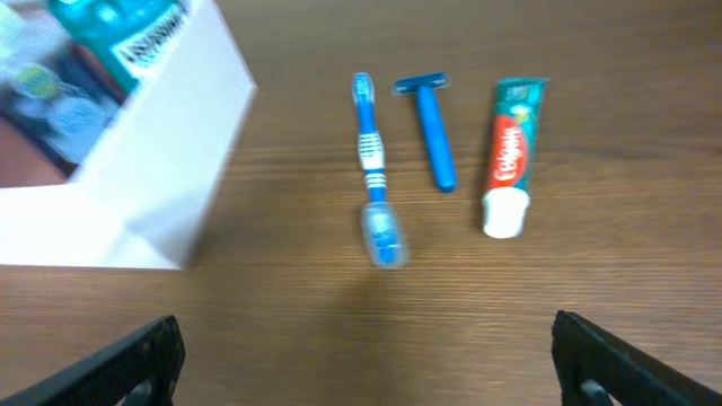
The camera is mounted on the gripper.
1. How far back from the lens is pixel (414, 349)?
0.189 metres
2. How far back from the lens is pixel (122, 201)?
0.194 metres
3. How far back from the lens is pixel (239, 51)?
0.395 metres
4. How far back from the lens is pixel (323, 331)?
0.203 metres
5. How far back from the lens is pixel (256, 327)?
0.211 metres
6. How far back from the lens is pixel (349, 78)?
0.332 metres
